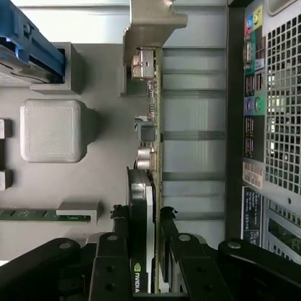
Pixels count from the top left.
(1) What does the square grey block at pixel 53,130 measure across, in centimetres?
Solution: 2.8 centimetres
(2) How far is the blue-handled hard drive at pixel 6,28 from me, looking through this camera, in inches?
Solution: 4.5 inches
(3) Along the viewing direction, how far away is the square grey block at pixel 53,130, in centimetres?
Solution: 12.6 centimetres
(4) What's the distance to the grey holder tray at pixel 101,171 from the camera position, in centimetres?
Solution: 27.0 centimetres
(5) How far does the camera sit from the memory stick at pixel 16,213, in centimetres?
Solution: 25.7 centimetres
